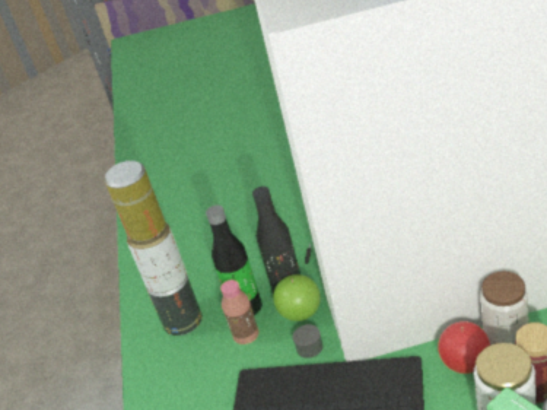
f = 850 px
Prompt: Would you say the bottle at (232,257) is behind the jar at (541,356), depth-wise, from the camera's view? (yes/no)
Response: Yes

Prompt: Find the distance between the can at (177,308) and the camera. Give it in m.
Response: 1.50 meters

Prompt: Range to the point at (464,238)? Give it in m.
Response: 1.29 meters

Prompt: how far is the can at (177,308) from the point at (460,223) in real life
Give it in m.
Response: 0.53 meters

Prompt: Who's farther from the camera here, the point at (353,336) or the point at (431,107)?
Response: The point at (353,336)

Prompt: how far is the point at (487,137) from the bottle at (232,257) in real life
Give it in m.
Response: 0.50 meters

